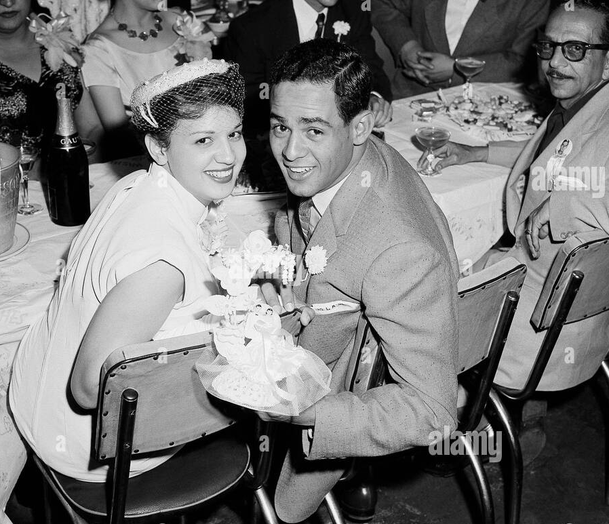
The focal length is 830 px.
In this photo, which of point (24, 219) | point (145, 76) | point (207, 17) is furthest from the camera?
point (207, 17)

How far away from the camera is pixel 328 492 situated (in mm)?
2112

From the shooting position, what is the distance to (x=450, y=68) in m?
4.12

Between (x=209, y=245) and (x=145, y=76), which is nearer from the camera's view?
(x=209, y=245)

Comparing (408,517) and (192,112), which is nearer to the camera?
(192,112)

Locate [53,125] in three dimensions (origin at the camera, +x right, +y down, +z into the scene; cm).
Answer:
(-104, -57, 344)

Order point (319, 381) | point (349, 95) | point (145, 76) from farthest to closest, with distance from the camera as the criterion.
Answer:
point (145, 76), point (349, 95), point (319, 381)

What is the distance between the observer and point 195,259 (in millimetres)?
1815

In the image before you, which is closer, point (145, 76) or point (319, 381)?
point (319, 381)

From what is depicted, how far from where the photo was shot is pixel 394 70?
451 centimetres

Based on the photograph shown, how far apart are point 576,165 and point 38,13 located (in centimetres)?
328

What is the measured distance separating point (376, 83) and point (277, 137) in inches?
72.7

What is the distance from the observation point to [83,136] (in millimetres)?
3543

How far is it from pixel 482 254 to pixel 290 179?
1.16m

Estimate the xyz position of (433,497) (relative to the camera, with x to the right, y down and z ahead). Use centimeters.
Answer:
(44, 81, 284)

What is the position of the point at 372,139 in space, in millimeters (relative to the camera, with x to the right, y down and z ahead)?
(169, -303, 2096)

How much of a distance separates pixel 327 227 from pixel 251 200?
2.55 feet

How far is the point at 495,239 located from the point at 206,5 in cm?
285

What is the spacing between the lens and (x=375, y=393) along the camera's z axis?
179 centimetres

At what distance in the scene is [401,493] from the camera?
2853 mm

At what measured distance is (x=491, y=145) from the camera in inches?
120

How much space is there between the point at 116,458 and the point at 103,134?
209cm

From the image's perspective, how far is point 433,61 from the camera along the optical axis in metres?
4.12
